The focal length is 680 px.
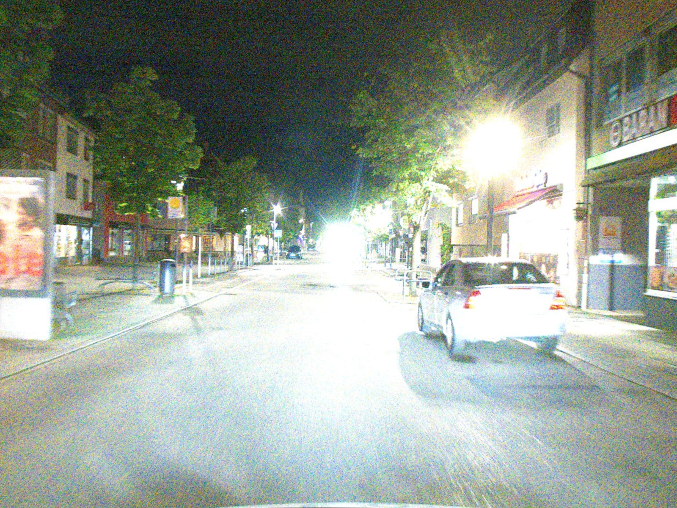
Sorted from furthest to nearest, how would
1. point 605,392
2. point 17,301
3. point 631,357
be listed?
point 17,301 > point 631,357 > point 605,392

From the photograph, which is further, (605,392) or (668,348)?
(668,348)

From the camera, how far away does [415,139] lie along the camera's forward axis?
21710mm

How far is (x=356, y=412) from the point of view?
6465 millimetres

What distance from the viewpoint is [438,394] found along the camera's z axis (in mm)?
7422

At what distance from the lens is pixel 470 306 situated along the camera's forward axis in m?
10.2

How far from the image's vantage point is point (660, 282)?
50.1 ft

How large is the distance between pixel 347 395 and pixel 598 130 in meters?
14.3

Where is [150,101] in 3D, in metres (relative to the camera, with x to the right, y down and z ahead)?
(-6.13, -4.74, 22.14)

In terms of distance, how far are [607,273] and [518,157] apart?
8546 mm

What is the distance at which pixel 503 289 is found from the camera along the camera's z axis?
9933 mm

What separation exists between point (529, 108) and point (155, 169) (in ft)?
44.1

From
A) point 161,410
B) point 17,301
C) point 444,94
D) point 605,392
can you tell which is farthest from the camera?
point 444,94

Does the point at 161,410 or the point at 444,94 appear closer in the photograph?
the point at 161,410

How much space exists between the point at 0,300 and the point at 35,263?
137 centimetres

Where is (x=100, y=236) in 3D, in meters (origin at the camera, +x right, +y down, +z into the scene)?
(-18.27, -1.32, 51.89)

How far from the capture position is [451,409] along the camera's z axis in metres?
6.68

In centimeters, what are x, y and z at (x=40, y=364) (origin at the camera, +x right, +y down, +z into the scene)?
(-387, 137, 877)

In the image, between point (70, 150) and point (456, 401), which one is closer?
point (456, 401)

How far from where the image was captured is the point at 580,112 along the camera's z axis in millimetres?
20056

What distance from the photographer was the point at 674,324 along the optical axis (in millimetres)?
14613

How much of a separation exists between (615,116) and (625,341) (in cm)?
863

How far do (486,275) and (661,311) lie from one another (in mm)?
7039
